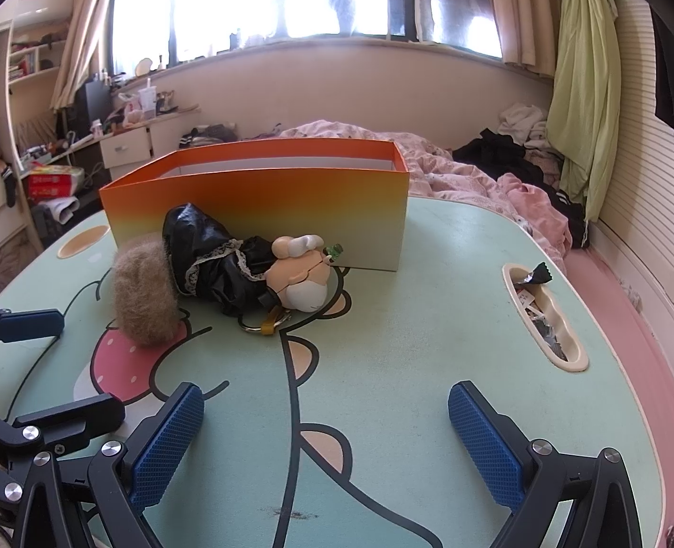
Estimate how far from the lens the orange open-top box seen at (278, 206) is.
Around 18.1 centimetres.
Estimate how far from the lens the small doll keychain seen at (301, 272) is.
Around 14.7 centimetres.
Estimate how far from the lens the tan fluffy ball seen at (144, 291) is.
Around 12.9 centimetres.
Estimate how far from the lens the spot at (383, 214) is.
Around 17.8 centimetres.
